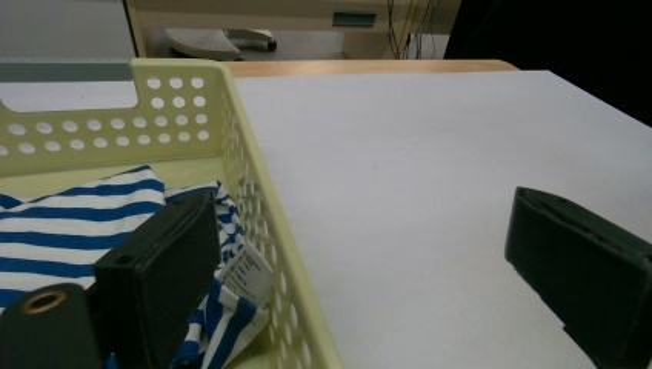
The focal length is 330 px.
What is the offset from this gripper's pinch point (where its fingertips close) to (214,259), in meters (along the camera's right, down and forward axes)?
(-0.039, 0.012, -0.026)

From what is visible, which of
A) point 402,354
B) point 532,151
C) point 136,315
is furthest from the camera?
point 532,151

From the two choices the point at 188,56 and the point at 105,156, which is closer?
the point at 105,156

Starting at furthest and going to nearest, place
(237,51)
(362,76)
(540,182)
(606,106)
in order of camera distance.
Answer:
1. (237,51)
2. (606,106)
3. (362,76)
4. (540,182)

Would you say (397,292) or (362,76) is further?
(362,76)

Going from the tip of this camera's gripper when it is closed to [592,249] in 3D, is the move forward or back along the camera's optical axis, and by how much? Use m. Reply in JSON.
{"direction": "back", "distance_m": 0.048}

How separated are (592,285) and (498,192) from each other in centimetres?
27.7

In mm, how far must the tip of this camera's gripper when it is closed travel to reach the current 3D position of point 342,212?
157

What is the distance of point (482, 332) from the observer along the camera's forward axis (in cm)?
21.0

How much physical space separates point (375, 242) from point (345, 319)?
6.7 cm

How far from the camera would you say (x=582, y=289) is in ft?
0.22

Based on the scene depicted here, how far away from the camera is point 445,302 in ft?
0.73

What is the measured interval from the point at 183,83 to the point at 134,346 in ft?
0.75

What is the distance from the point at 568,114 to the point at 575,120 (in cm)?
1.6

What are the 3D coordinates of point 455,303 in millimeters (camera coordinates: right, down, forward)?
(87, 80, 223)

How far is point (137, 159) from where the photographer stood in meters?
0.27

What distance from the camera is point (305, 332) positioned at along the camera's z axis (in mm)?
120

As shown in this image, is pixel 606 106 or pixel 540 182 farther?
pixel 606 106

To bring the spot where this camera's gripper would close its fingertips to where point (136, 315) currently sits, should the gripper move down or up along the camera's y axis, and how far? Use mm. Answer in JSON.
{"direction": "down", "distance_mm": 16}

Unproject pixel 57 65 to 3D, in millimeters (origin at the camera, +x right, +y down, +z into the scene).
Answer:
(-175, -78, 216)

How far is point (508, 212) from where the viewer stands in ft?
0.98

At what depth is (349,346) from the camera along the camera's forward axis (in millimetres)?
192

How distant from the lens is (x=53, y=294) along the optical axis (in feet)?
0.20

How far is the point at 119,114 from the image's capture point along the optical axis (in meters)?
0.25

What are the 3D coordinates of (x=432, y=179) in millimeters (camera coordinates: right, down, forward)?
(102, -5, 319)

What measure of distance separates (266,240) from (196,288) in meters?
0.08

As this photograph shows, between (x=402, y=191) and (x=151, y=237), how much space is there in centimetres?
25.4
